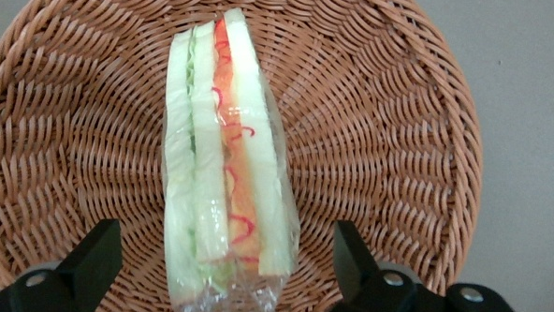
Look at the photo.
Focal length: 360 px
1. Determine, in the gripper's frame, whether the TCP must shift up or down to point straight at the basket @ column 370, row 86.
up
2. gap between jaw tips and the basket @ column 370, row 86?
136 millimeters
